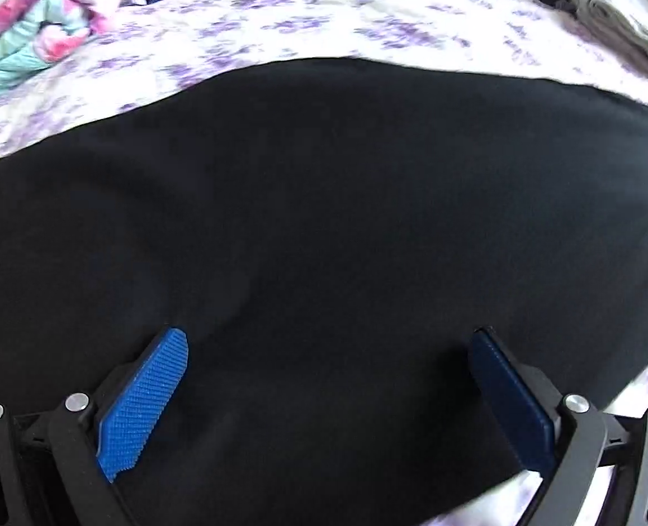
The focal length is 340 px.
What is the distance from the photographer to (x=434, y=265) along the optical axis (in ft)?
0.395

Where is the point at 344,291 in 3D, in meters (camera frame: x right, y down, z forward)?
(0.007, 0.010, 0.116)

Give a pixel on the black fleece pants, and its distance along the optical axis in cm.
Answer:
[330,216], 12.8 cm

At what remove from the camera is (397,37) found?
0.231m

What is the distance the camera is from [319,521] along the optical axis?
81 millimetres

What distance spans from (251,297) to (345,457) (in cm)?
6.0

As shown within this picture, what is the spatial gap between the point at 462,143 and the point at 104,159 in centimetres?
17.3

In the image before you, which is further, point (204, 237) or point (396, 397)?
point (204, 237)

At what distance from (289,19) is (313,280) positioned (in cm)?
26.5

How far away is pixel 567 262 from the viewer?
0.393 ft

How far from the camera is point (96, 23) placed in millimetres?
242

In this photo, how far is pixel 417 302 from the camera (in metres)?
0.114

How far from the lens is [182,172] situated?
136 mm

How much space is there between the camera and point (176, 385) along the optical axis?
98 millimetres

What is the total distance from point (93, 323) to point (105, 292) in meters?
0.013

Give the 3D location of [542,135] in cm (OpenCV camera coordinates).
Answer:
(12.4, -6.9, 15.6)

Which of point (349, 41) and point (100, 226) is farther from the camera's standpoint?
point (349, 41)
